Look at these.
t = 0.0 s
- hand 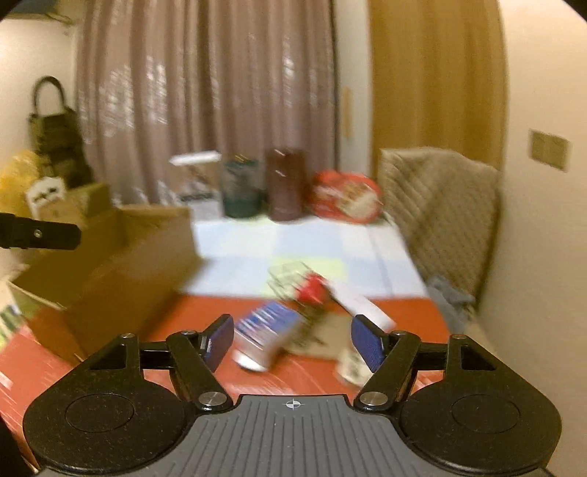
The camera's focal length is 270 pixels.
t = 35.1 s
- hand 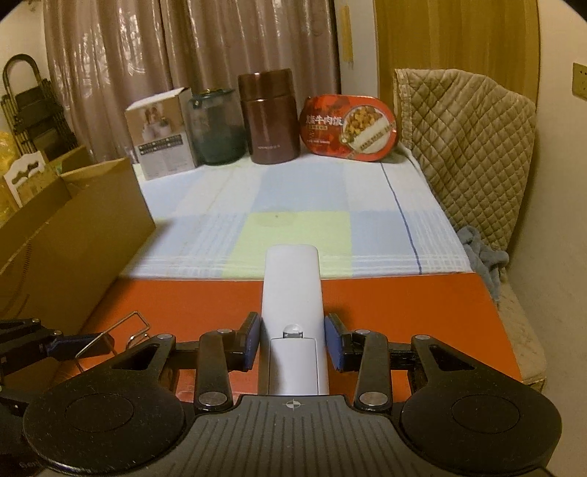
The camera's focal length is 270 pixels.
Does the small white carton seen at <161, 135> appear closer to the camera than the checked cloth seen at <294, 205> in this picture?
no
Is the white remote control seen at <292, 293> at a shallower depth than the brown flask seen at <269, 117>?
yes
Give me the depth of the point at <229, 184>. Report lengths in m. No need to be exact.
0.49
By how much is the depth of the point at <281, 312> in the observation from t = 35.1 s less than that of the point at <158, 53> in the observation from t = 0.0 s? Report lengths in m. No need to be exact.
1.09
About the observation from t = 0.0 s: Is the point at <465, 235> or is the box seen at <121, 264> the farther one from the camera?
point at <465, 235>
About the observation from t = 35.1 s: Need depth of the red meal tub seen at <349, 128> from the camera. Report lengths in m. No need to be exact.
0.49
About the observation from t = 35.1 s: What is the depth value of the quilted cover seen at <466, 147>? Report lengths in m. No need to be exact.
0.52
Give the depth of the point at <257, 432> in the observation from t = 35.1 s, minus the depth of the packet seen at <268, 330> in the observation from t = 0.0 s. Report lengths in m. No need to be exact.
-0.28
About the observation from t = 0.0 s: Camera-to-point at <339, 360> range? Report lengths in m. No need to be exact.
0.33
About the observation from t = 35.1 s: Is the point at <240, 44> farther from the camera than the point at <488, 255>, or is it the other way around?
point at <240, 44>
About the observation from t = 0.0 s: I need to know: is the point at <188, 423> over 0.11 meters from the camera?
no
